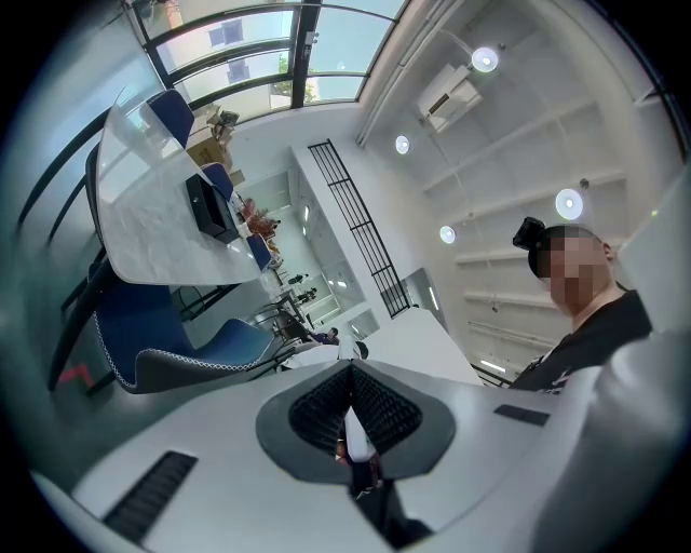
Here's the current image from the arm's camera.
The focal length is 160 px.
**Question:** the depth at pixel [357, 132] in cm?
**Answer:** Pixel [357, 132] sits about 442 centimeters away.

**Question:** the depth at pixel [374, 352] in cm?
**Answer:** Pixel [374, 352] sits about 356 centimeters away.

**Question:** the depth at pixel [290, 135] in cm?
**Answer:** Pixel [290, 135] sits about 353 centimeters away.

